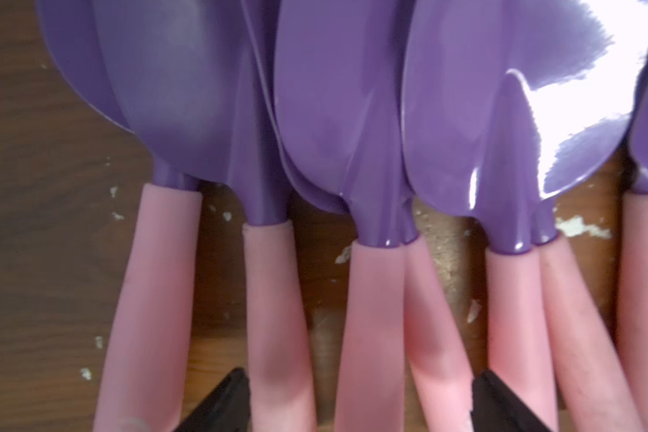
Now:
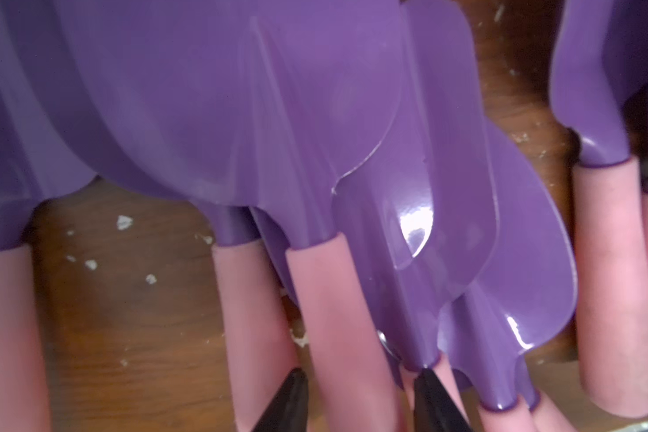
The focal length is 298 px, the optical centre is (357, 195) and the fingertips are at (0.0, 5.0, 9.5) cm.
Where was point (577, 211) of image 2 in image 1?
[629, 232]
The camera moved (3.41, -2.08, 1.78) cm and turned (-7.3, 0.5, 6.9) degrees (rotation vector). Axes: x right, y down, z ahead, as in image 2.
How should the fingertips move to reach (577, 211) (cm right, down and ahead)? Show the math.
Match in image 1: (629, 232)
Lens distortion: small
Without the rotation = (629, 232) rotated by (7.3, -0.5, -6.9) degrees = (624, 161)
Disparity in y = 161 - 211 = -50 px
Pixels from centre = 161 - 195 = -34 px
Depth = (focal length × move down - pixels from centre × move ahead) / disparity = (298 × (-2.08) - (-34) × 1.78) / (-50) = (-619.84 - (-60.52)) / (-50) = -559.32 / (-50) = 11.2 cm
Right of the camera = (x - centre x) × depth / focal length = (577 - 357) × 11.2 / 298 = 8.3 cm
Down from the camera = (y - centre y) × depth / focal length = (211 - 195) × 11.2 / 298 = 0.6 cm
From the fingertips = (right, down, depth) - fingertips = (8.3, 0.6, 11.2) - (0.0, 5.0, 9.5) = (8.3, -4.4, 1.7) cm
Is that point where the fingertips would close? no
